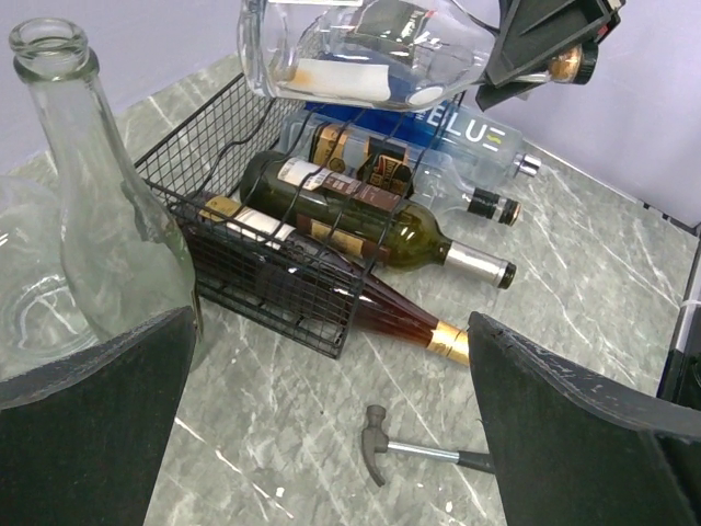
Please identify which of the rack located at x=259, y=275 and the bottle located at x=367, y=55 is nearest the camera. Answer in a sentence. The bottle sits closer.
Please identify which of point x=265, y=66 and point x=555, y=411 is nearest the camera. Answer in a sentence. Point x=555, y=411 is nearer.
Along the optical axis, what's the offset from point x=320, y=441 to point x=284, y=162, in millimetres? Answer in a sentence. Point x=284, y=162 is 80 millimeters farther back.
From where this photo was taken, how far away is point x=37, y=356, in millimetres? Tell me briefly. 402 millimeters from the camera.
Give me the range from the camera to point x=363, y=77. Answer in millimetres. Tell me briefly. Close to 371 millimeters.
